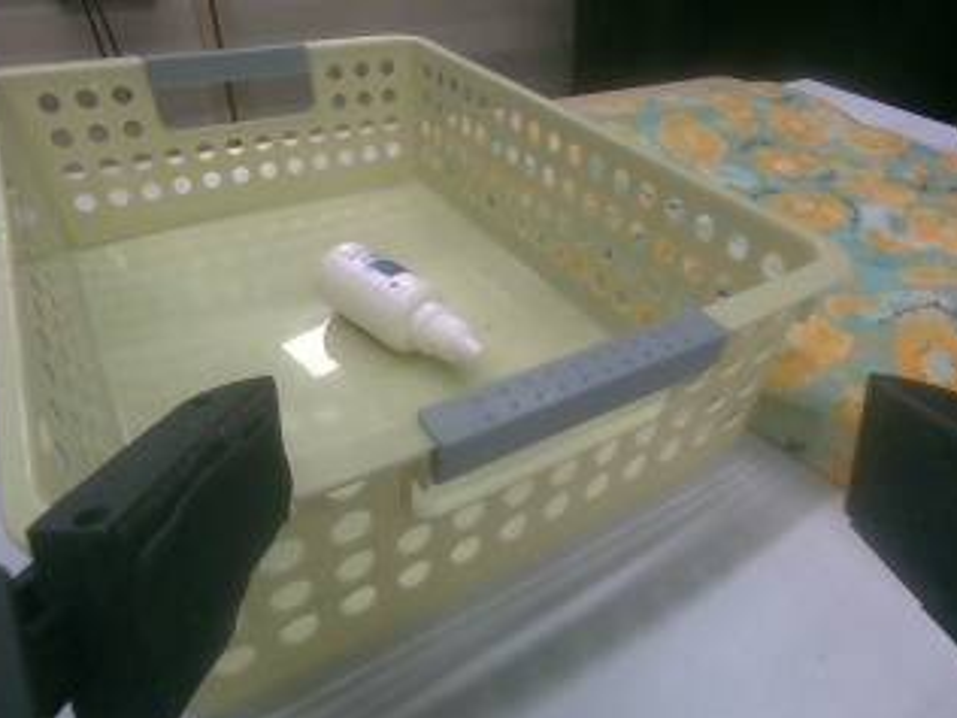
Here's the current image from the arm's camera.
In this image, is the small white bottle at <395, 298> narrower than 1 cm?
Nope.
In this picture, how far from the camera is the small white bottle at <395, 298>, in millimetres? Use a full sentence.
The small white bottle at <395, 298> lies at roughly 258 mm from the camera.
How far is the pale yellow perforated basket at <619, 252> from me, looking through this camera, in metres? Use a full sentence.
The pale yellow perforated basket at <619, 252> sits 0.272 m from the camera.
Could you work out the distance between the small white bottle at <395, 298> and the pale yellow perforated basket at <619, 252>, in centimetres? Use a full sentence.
distance from the small white bottle at <395, 298> to the pale yellow perforated basket at <619, 252> is roughly 9.4 cm
